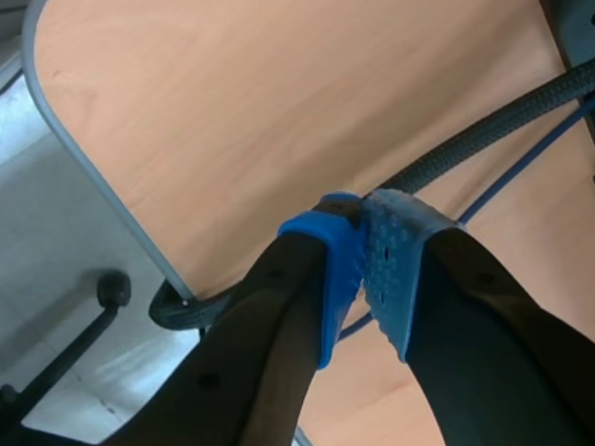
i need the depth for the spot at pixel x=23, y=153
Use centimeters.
Around 102.0 cm

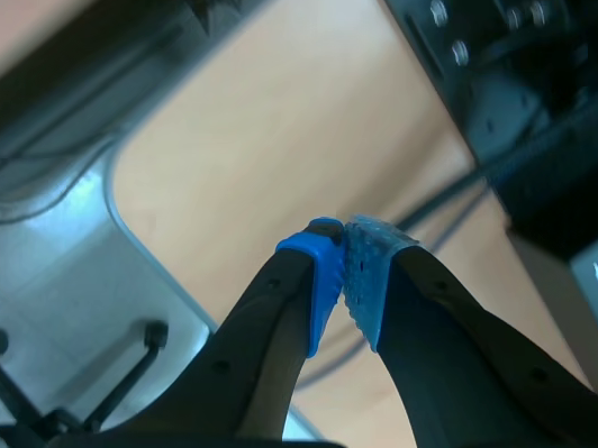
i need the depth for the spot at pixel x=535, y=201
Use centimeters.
Around 34.2 cm

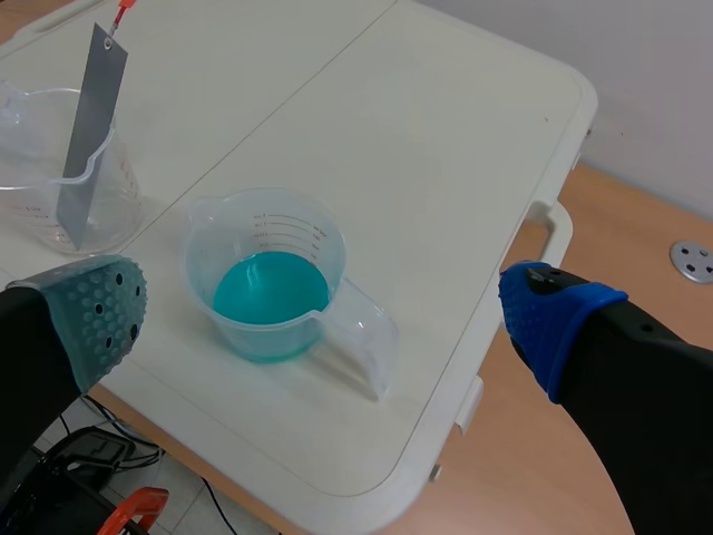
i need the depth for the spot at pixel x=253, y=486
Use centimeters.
Around 26.7 cm

